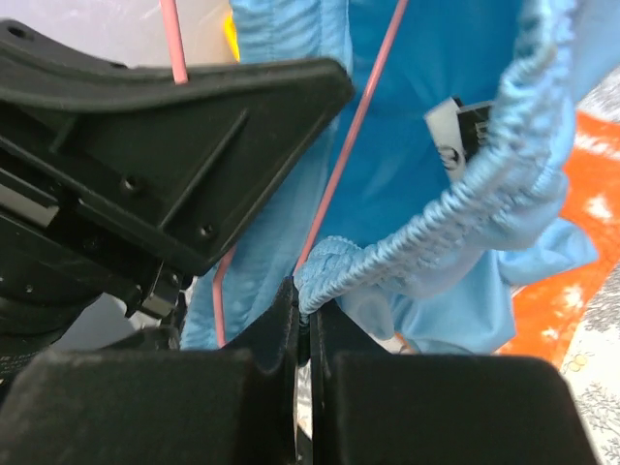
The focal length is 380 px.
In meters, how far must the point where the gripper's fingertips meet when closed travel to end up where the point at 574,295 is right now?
0.284

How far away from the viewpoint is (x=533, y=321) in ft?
1.060

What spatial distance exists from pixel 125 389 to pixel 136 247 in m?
0.111

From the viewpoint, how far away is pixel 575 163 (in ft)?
1.115

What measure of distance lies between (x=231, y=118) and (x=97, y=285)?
2.82 inches

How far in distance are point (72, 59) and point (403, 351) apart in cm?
35.7

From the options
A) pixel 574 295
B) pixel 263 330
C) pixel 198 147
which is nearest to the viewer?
pixel 263 330

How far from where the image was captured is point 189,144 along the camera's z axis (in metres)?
0.117

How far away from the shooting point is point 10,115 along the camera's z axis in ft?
0.332

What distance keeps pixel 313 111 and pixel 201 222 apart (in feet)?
0.169

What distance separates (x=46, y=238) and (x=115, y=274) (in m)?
0.023

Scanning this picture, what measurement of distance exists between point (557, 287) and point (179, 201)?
330 mm

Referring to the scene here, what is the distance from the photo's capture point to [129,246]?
0.132 meters

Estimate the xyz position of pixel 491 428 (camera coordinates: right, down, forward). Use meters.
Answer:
(0.014, 0.015, 0.030)

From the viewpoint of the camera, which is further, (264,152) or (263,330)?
(264,152)

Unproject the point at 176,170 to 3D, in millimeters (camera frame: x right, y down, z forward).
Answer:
(-42, -21, 119)

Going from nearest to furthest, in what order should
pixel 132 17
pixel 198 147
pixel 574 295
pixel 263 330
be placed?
pixel 263 330, pixel 198 147, pixel 574 295, pixel 132 17

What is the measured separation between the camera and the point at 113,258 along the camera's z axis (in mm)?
128

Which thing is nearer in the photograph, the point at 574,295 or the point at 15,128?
the point at 15,128

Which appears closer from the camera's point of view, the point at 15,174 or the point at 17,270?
the point at 15,174

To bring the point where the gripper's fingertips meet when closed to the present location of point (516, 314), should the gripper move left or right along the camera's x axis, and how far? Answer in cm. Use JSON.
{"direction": "right", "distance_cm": 18.1}

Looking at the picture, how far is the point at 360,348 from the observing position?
0.079 m

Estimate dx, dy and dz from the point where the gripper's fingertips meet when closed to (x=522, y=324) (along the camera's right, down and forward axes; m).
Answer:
(0.184, 0.056, 0.176)

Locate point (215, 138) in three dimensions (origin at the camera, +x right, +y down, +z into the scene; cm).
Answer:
(-2.9, -3.1, 11.8)

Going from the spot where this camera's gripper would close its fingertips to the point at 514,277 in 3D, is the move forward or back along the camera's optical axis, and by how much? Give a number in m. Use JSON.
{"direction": "forward", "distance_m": 0.174}

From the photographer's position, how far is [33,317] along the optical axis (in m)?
0.142

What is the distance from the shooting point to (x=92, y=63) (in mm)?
112
